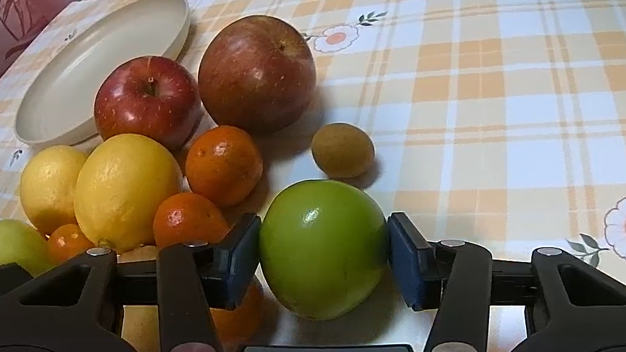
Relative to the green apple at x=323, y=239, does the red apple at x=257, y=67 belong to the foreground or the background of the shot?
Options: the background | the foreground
the background
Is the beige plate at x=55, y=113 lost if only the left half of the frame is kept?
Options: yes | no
no
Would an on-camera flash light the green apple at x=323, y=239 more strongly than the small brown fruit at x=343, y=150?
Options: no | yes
yes
